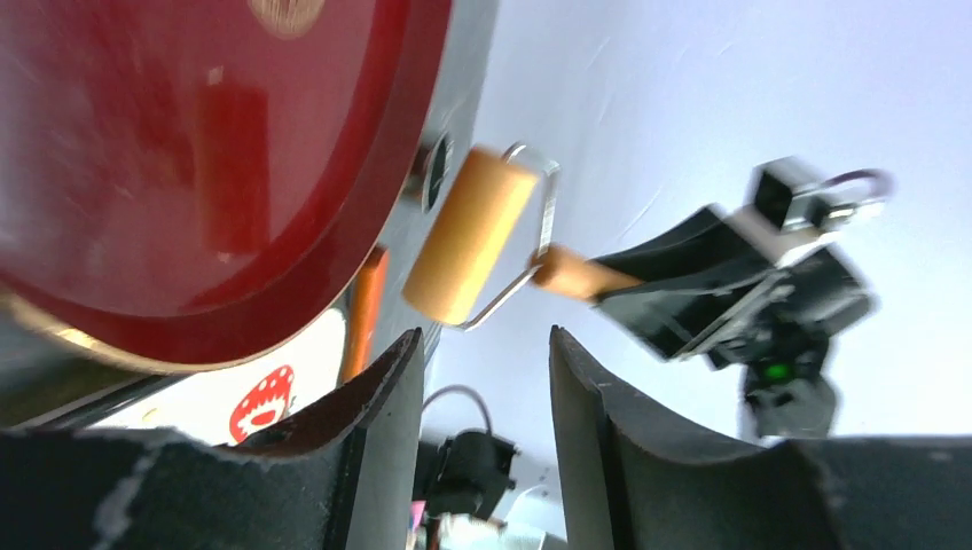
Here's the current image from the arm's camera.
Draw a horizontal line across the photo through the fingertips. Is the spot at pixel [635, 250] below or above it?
Above.
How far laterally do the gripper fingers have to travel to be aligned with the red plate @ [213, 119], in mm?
Left by 84 mm.
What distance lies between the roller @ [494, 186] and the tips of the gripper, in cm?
~12.2 cm.
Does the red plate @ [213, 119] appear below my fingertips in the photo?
No.
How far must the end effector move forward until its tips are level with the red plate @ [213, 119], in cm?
~5.4 cm.
